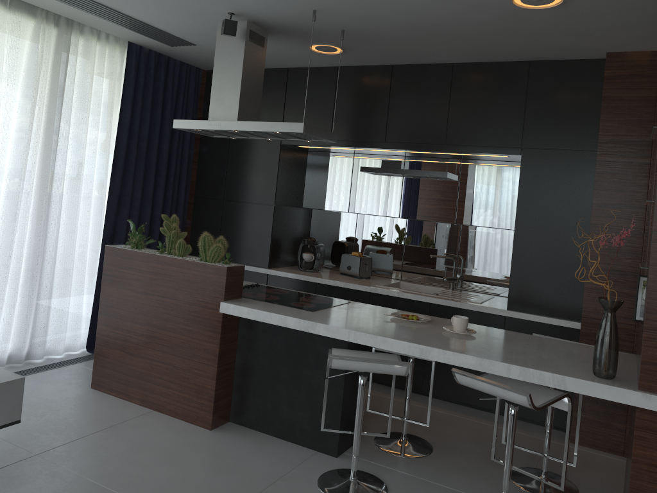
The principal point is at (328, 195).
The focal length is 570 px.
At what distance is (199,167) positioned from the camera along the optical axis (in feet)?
17.8

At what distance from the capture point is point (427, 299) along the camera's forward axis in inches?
169

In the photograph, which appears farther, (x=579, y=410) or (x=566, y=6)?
(x=566, y=6)

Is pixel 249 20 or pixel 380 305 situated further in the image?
pixel 380 305

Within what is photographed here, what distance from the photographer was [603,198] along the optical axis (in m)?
3.66

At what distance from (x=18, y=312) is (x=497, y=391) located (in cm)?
342

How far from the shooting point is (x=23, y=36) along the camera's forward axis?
3.95 meters

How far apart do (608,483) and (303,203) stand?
3.29m

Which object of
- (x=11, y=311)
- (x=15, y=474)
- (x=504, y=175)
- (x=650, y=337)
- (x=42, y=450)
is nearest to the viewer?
(x=650, y=337)

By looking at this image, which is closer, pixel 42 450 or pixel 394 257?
pixel 42 450

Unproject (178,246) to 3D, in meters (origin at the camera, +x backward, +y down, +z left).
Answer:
(-3.56, 0.32, 0.94)

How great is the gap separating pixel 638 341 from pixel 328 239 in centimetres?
309

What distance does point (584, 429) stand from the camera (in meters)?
3.64

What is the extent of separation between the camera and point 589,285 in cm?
367

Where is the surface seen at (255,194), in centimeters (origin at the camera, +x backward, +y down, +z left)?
(-511, -1, 66)

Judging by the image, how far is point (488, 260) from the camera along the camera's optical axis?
478 cm

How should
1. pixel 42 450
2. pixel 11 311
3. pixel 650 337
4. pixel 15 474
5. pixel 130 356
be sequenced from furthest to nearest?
pixel 11 311
pixel 130 356
pixel 42 450
pixel 15 474
pixel 650 337

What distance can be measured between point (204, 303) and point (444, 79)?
8.01ft

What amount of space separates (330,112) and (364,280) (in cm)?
147

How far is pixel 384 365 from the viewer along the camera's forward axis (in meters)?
2.59

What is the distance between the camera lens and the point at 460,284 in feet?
16.0

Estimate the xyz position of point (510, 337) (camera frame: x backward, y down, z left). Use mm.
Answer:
(-3110, 776, -998)

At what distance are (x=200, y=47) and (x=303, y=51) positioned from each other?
0.88 metres
